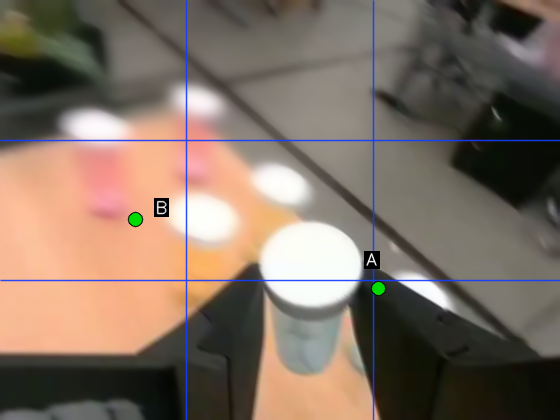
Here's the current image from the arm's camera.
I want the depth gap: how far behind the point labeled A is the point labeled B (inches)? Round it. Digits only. 6
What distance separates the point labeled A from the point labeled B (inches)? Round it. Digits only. 7
